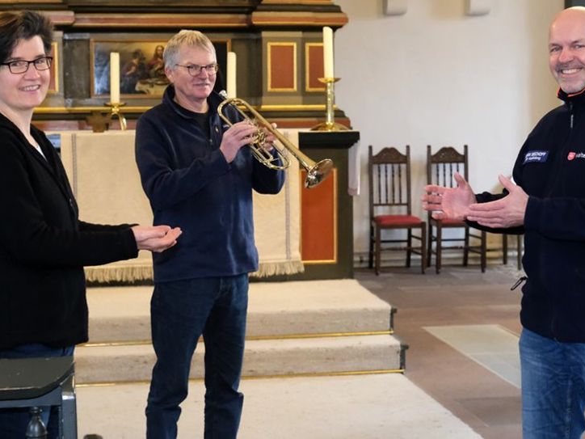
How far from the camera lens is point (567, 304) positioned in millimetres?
2464

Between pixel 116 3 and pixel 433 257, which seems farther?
pixel 433 257

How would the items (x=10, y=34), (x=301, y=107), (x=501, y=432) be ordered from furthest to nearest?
(x=301, y=107), (x=501, y=432), (x=10, y=34)

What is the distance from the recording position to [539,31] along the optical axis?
372 inches

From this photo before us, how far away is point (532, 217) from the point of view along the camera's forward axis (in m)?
2.42

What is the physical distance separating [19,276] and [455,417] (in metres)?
2.60

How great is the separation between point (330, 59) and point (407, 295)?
2553mm

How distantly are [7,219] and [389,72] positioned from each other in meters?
7.34

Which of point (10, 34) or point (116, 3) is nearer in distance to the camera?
point (10, 34)

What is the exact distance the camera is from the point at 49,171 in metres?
2.36

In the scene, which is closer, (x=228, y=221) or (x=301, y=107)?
(x=228, y=221)

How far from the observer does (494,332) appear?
6.17 metres

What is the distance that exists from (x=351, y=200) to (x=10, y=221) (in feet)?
13.1

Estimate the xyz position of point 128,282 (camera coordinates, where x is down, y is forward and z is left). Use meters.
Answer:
(0.40, 5.90, 1.03)

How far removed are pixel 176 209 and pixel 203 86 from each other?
419 millimetres

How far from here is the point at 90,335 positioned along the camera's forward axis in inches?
197

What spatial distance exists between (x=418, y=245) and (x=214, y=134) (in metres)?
6.47

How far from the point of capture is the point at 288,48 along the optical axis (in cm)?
704

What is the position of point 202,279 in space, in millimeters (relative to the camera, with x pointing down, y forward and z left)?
(199, 3129, 299)

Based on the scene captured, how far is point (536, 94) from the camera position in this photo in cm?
949

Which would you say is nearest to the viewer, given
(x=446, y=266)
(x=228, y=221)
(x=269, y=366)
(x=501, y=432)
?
(x=228, y=221)

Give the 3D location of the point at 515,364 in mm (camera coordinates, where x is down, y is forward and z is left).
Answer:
(817, 5329, -1261)

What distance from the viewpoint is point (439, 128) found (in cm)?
933
